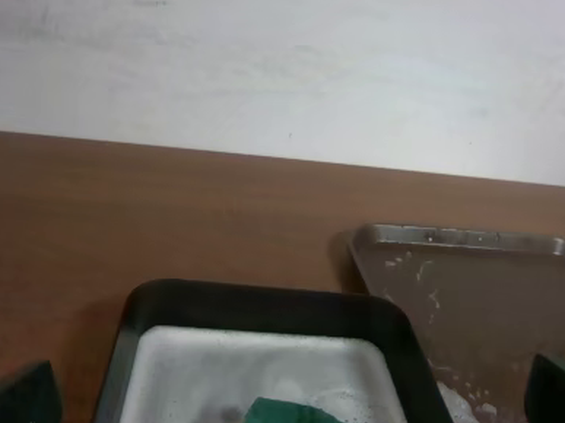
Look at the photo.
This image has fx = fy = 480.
In terms of distance from the camera, does the spot at (209, 16) exceed the spot at (194, 321)?
A) No
B) Yes
Answer: B)
Tell me how far into the scene the spot at (546, 24) sits, measured from the camera.
A) 132.4 centimeters
B) 61.2 centimeters
Answer: B)
What distance separates the spot at (10, 59) from the camera?
A) 10.9 centimeters
B) 32.1 centimeters
C) 18.7 centimeters
D) 55.0 centimeters
Answer: D)
